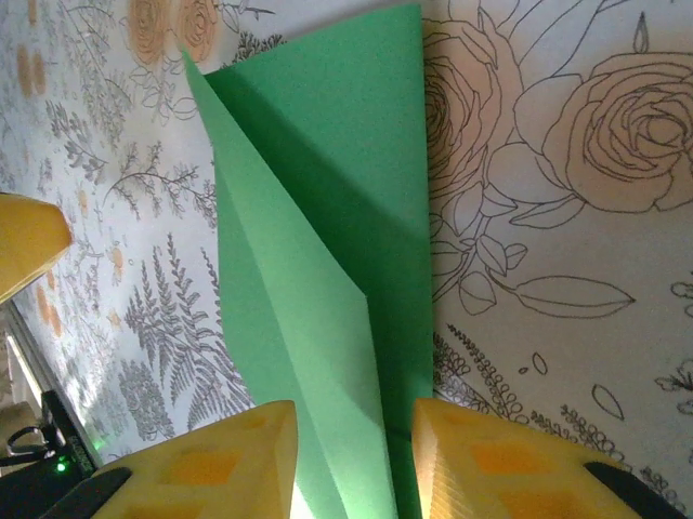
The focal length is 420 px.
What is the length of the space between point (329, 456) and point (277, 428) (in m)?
0.055

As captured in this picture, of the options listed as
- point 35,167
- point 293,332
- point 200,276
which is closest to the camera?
point 293,332

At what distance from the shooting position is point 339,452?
119mm

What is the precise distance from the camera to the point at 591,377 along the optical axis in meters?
0.080

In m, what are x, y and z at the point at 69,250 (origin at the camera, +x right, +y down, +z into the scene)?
(-0.203, -0.006, 0.304)

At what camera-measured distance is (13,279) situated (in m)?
0.151

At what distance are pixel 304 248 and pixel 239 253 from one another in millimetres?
46

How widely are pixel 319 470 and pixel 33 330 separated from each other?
0.450 m

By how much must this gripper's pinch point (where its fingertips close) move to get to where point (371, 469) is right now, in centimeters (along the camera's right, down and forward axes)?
(0.5, 2.0, 1.8)

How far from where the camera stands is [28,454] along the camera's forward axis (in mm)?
380

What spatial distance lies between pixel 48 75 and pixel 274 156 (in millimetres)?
255

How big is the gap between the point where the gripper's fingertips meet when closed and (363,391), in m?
0.013

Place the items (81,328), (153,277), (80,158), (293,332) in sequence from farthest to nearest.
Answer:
(81,328) → (80,158) → (153,277) → (293,332)

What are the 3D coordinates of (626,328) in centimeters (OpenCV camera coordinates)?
(4.9, 1.2, 7.5)

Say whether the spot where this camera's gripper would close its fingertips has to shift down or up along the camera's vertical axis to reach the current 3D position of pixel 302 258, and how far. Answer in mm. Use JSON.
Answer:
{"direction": "up", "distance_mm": 36}

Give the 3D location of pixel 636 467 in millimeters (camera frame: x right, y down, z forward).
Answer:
(53, 39, 77)

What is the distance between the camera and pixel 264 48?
12.8 centimetres

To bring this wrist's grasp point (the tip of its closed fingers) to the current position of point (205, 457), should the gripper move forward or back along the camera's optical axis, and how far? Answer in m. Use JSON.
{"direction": "back", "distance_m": 0.024}

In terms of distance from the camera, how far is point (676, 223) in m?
0.068

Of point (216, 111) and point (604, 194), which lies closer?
point (604, 194)

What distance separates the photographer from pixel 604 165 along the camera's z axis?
73 mm

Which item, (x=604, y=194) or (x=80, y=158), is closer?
(x=604, y=194)

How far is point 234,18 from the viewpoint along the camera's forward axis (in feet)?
0.448

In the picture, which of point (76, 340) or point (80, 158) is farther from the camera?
point (76, 340)

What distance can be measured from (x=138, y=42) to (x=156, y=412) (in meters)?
0.190

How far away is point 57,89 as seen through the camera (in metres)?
0.267

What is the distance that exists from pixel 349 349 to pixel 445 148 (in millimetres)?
53
